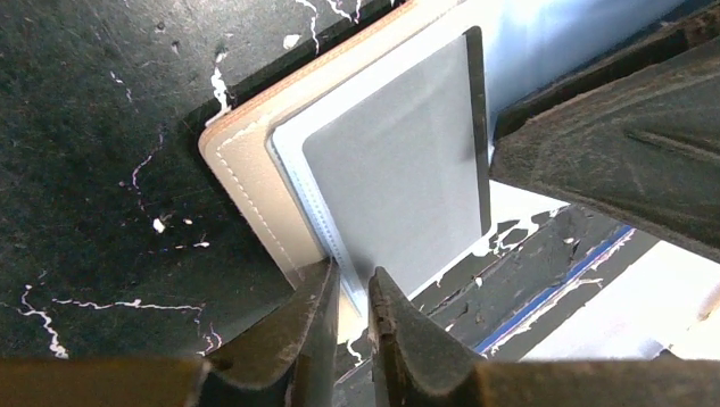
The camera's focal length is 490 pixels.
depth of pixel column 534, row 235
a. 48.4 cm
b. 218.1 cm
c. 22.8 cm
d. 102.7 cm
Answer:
c
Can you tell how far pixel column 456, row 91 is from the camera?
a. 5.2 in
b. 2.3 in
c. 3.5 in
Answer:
a
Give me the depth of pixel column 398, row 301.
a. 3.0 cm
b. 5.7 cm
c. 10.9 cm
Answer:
c
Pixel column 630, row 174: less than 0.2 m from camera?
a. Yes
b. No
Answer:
a
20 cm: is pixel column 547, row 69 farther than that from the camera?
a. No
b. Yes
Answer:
a
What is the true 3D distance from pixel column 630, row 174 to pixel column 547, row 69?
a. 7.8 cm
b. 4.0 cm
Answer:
b
